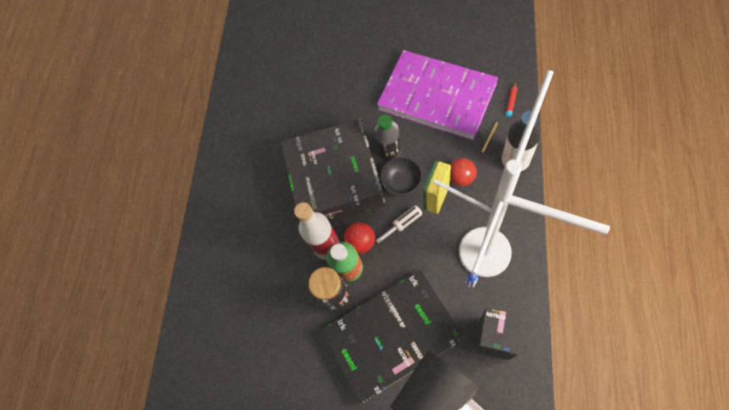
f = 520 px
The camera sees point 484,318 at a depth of 0.9 m.
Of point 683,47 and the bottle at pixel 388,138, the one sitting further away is point 683,47.
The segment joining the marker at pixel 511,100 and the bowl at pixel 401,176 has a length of 0.3 m.
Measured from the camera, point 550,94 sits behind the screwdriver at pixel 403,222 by 0.9 m.
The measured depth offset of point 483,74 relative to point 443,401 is 0.7 m.
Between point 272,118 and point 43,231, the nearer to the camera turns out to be point 272,118.
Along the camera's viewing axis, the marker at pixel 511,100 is 1.2 m out.
